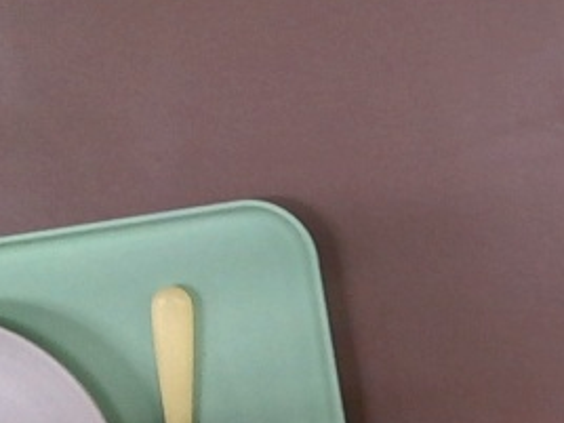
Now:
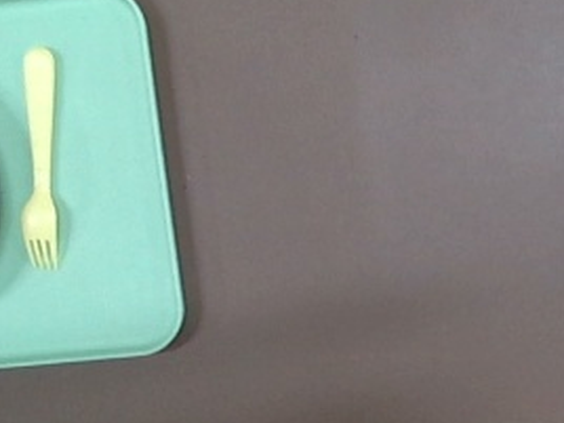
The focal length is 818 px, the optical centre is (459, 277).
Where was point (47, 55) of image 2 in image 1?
[182, 296]
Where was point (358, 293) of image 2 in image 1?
out of view
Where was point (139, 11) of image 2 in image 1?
[304, 230]
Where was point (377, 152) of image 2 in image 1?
out of view
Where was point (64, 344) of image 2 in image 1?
out of view
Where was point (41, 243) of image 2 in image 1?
out of view
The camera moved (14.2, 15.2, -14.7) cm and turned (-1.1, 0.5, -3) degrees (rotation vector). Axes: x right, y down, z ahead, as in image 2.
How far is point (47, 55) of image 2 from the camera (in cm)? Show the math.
Match in image 1: (182, 296)
Lens distortion: small
Corrected for the turn = (182, 296) rotated by (1.1, -0.5, 3) degrees = (174, 266)
Parallax in y = 266 - 55 = 211 px
Pixels from centre = 266 - 277 = -11 px
Depth = (focal length * move down - pixels from centre * move ahead) / parallax = (818 * 15.2 - (-11) * (-14.7)) / 211 = (12433.6 - 161.7) / 211 = 12271.9 / 211 = 58.2 cm
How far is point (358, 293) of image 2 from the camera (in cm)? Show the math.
Match in image 1: out of view, so can't triangulate
Depth by eye ≈ 59.3 cm
